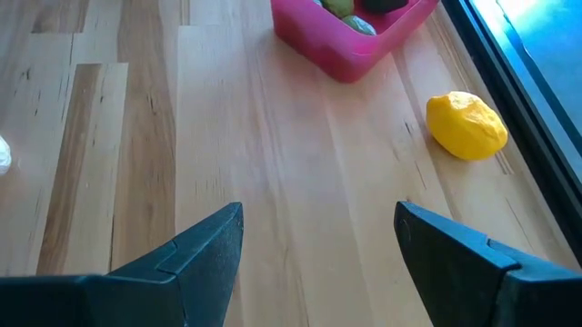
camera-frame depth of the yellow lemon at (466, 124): 24 centimeters.
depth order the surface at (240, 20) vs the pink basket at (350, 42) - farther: The surface at (240, 20).
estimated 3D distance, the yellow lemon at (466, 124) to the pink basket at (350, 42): 12 centimeters.
